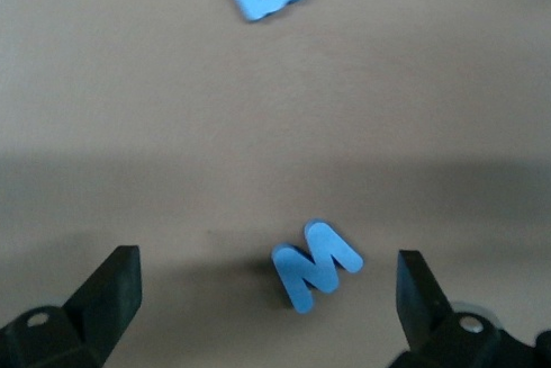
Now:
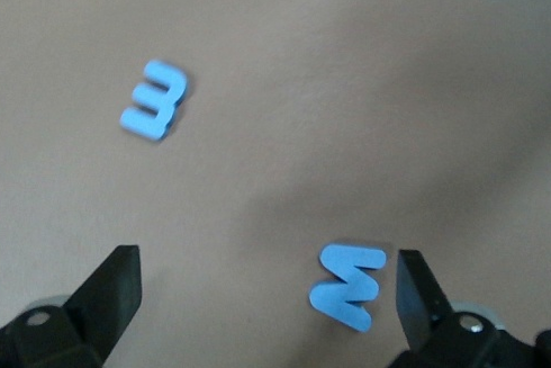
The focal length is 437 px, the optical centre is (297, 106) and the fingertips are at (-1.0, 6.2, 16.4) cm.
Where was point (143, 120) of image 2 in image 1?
out of view
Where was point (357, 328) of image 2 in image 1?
[295, 305]
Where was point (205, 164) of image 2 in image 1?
[269, 74]
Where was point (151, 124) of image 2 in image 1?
[254, 2]
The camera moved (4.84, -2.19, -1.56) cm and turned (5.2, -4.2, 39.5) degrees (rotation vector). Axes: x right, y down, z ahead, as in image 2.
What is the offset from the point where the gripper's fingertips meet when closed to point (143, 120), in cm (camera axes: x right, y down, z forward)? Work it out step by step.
Same point in image 1: out of view, so can't triangulate
Depth ≈ 22.1 cm
Right of the camera = (x − centre x) × depth ÷ focal length = (143 − 297) × 22.1 ÷ 437 = -7.8 cm
Down from the camera = (y − centre y) × depth ÷ focal length = (120 − 106) × 22.1 ÷ 437 = 0.7 cm
Offset = (right, down, depth) − fingertips = (-7.8, 0.7, 22.1) − (-1.0, 6.2, 16.4) = (-6.8, -5.5, 5.7) cm
Is that point where the fingertips would close? no
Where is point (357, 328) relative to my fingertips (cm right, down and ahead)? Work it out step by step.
Same point in image 1: (295, 305)
Lens distortion: small
Without the rotation = (295, 305) rotated by (-5.2, 4.2, -39.5) degrees = (474, 297)
Disparity in x = 474 − 357 = 117 px
Pixels from centre = 474 − 297 = 177 px
Depth = (focal length × move right − pixels from centre × move ahead) ÷ disparity = (437 × 4.84 − 177 × (-1.56)) ÷ 117 = (2115.08 − (-276.12)) ÷ 117 = 2391.2 ÷ 117 = 20.4 cm
Right of the camera = (x − centre x) × depth ÷ focal length = (357 − 297) × 20.4 ÷ 437 = 2.8 cm
Down from the camera = (y − centre y) × depth ÷ focal length = (328 − 106) × 20.4 ÷ 437 = 10.4 cm
Offset = (right, down, depth) − fingertips = (2.8, 10.4, 20.4) − (-1.0, 6.2, 16.4) = (3.8, 4.2, 4.0) cm
Is that point where the fingertips would close? no
